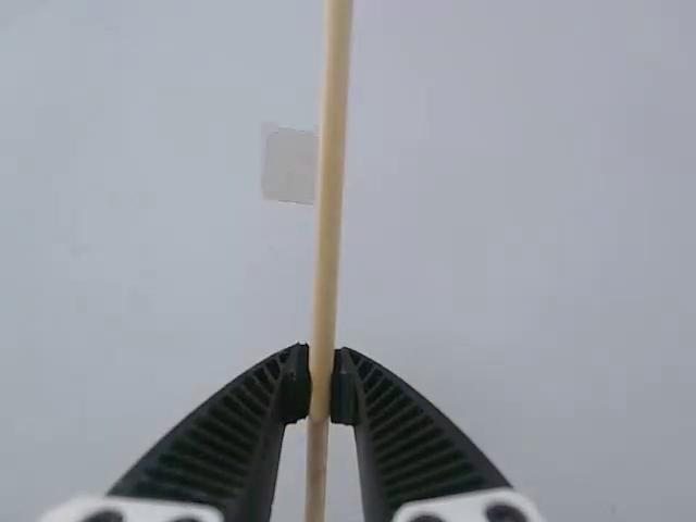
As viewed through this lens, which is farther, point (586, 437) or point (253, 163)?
point (586, 437)

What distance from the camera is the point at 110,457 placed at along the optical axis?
1.459 ft

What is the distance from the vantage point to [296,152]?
0.389m

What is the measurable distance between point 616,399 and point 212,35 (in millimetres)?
465

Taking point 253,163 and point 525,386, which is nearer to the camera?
point 253,163

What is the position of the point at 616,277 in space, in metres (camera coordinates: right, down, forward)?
(0.223, 0.014, 0.427)

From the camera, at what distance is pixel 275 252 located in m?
0.405

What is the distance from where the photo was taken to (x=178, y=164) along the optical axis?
385 millimetres

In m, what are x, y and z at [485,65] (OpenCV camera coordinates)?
(0.097, -0.149, 0.376)

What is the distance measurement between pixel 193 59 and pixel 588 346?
407 millimetres

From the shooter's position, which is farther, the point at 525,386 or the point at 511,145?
the point at 525,386

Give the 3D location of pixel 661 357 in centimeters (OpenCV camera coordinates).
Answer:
(27.6, 8.7, 45.0)

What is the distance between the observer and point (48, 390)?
424 mm

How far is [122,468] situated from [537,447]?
38.5 centimetres

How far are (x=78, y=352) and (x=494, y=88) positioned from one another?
15.85 inches

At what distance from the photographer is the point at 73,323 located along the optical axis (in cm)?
41.0

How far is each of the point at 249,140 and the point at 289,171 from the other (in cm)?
3.8

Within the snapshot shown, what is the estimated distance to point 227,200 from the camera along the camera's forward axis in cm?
39.3

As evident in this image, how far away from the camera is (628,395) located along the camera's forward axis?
0.455m

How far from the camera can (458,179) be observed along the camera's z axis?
398 mm

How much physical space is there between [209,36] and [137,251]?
176 mm
